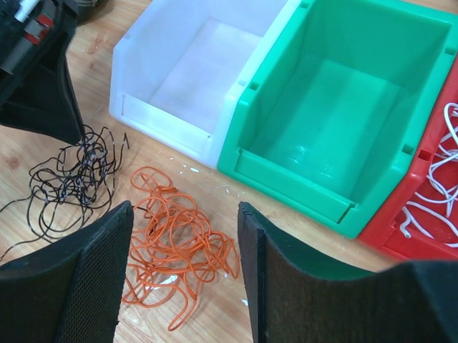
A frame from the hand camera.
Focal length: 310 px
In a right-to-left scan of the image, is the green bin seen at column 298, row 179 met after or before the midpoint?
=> Before
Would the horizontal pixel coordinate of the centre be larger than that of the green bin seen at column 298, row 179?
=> No
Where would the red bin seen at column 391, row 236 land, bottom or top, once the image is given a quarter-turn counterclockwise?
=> Top
